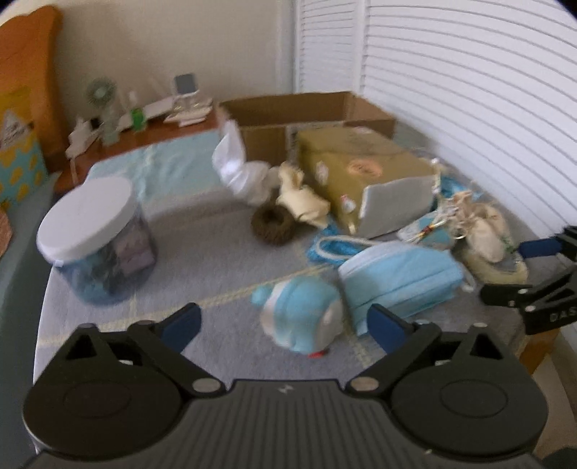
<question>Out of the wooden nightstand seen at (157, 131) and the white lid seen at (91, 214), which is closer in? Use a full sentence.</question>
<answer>Comparing how far the wooden nightstand seen at (157, 131) and the white lid seen at (91, 214) are from the camera, the nearer is the white lid.</answer>
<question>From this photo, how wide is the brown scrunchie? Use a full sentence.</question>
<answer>A grasp on the brown scrunchie requires a jaw opening of about 4 cm.</answer>
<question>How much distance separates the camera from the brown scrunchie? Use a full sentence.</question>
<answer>The image puts the brown scrunchie at a depth of 25 cm.</answer>
